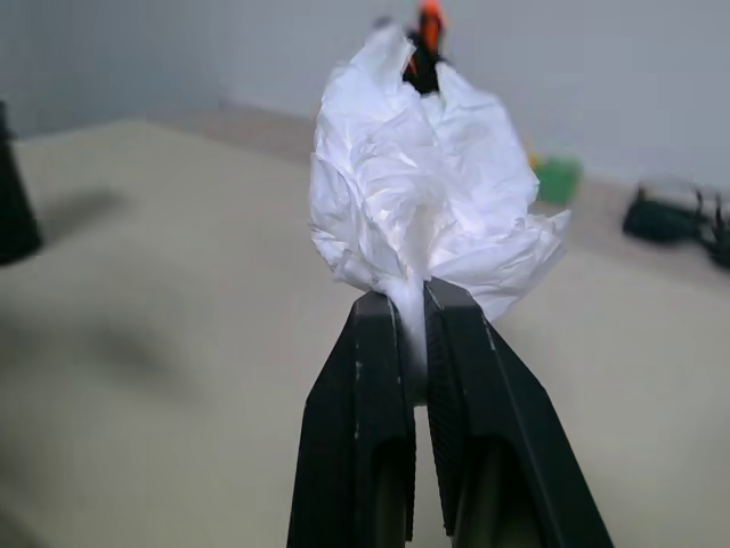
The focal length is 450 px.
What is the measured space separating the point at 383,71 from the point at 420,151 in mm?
35

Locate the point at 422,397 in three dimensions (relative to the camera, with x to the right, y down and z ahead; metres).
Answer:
(0.011, 0.022, 0.081)

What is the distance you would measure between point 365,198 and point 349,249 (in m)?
0.013

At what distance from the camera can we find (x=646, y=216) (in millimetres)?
406

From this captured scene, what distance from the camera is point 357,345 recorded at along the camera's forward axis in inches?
2.80

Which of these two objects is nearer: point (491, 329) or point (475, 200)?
point (491, 329)

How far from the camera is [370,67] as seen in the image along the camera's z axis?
0.465 ft

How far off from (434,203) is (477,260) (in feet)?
0.061

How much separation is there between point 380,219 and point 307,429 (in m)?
0.055

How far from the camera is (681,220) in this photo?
15.37 inches

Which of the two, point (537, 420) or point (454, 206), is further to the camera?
point (454, 206)

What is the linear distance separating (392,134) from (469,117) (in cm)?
3.0

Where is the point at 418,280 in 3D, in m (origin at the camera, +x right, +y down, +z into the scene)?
(0.012, 0.002, 0.094)

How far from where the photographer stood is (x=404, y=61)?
0.472ft

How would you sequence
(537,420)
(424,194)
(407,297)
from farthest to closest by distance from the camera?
(424,194)
(407,297)
(537,420)

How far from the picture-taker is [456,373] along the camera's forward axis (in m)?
0.066

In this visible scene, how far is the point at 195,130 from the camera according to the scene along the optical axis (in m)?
0.764

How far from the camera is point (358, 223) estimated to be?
108mm

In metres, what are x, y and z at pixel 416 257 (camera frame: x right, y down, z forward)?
(0.013, -0.003, 0.101)

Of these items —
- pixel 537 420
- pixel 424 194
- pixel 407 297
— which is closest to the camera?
pixel 537 420

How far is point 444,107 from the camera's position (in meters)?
0.142

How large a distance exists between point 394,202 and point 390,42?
69 millimetres
